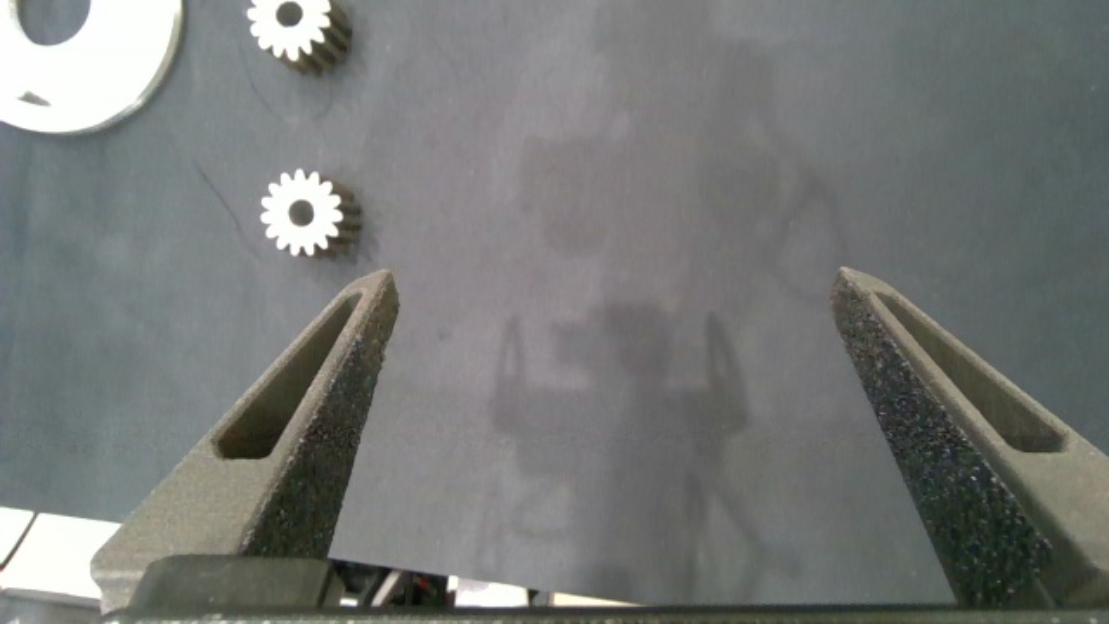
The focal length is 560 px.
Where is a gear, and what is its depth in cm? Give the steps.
Position in the image: (302, 44)
Edge pixels: (255, 37), (350, 37)
Span in the image = 350 - 255 = 95 px
Physical span ≈ 4.5 cm
Distance = focal length · physical span / span in the image = 560 · 4.5 / 95 = 26.5 cm
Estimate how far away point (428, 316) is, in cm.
29.9
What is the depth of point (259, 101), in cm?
30.3
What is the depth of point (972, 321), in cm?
27.9
